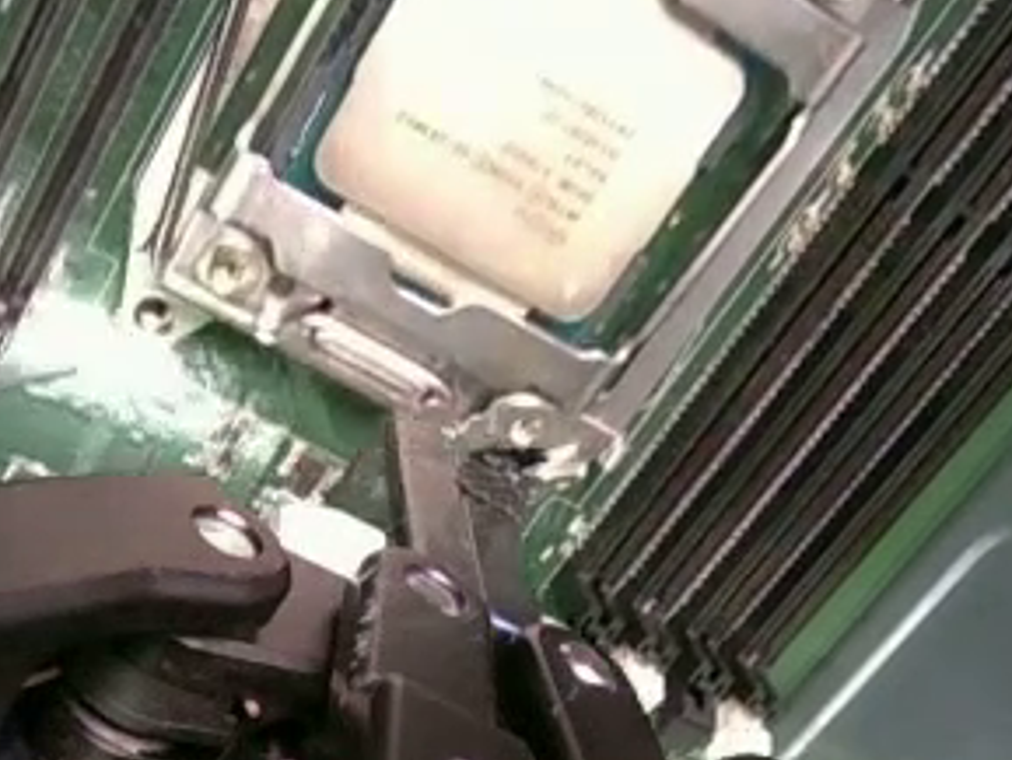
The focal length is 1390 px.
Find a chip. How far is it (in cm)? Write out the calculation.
Pixel: (534, 106)
Edges: (389, 8), (682, 193)
Size in the image = sqrt((682 - 389)^2 + (193 - 8)^2) = 347 px
Real size: about 4.3 cm
Depth = focal length * real size / size in the image = 1390 * 4.3 / 347 = 17.2 cm
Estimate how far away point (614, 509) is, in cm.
20.5
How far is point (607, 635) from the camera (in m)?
0.203
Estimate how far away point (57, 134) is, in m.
0.175
